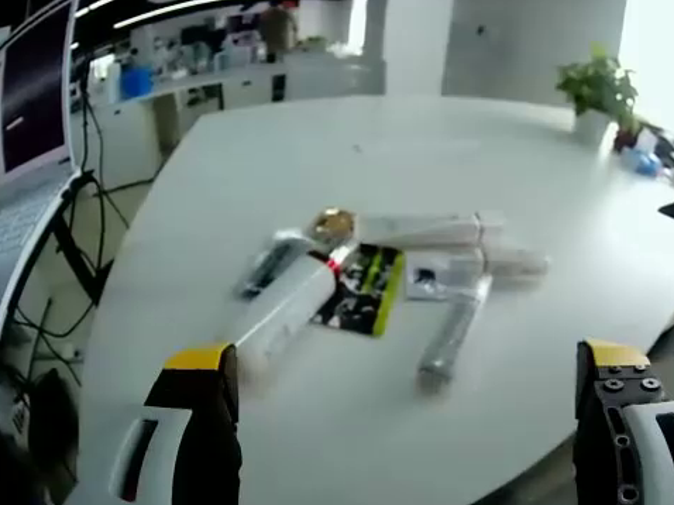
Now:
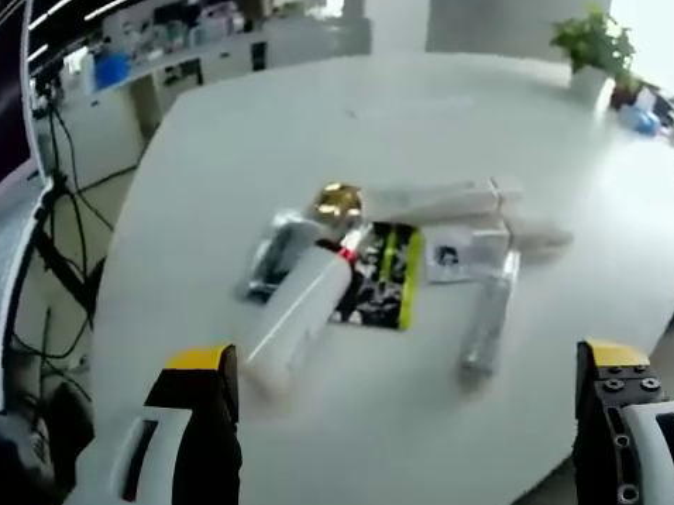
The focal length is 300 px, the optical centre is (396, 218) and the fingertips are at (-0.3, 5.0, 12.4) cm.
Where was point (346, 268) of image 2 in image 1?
[330, 279]
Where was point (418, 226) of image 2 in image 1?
[402, 250]
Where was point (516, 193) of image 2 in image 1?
[498, 227]
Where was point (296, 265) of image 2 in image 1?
[285, 272]
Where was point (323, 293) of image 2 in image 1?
[306, 298]
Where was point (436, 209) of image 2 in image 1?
[421, 236]
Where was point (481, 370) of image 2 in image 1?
[443, 375]
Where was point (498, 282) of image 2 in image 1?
[469, 301]
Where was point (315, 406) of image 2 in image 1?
[287, 395]
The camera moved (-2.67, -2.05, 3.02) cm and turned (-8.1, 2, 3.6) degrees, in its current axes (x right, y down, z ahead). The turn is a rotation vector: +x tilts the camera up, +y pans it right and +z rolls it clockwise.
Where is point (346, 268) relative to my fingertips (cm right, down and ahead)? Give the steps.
In image 1: (330, 279)
Lens distortion: small
With the camera's turn undone = (330, 279) rotated by (8.1, -2, -3.6) degrees = (323, 240)
Shift in y = 240 - 268 = -28 px
Pixels from centre = 240 - 218 = 22 px
Depth = (focal length * move down - pixels from centre * move ahead) / shift = (300 * (-2.05) - 22 * 3.02) / (-28) = (-615 - 66.44) / (-28) = -681.44 / (-28) = 24.3 cm
Right of the camera = (x - centre x) * depth / focal length = (346 - 396) * 24.3 / 300 = -4.0 cm
Down from the camera = (y - centre y) * depth / focal length = (268 - 218) * 24.3 / 300 = 4.0 cm
From the fingertips = (right, down, depth) - fingertips = (-4.0, 4.0, 24.3) - (-0.3, 5.0, 12.4) = (-3.7, -1.0, 11.9) cm
Between the fingers? no
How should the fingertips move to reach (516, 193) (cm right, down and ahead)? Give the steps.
In image 1: (498, 227)
Lens distortion: too large to triangulate
Depth: about 32.4 cm
Right of the camera: about 13.8 cm
Down from the camera: about -2.9 cm
From the fingertips = (right, down, depth) - fingertips = (13.8, -2.9, 32.4) - (-0.3, 5.0, 12.4) = (14.1, -7.9, 20.0) cm
Between the fingers? no
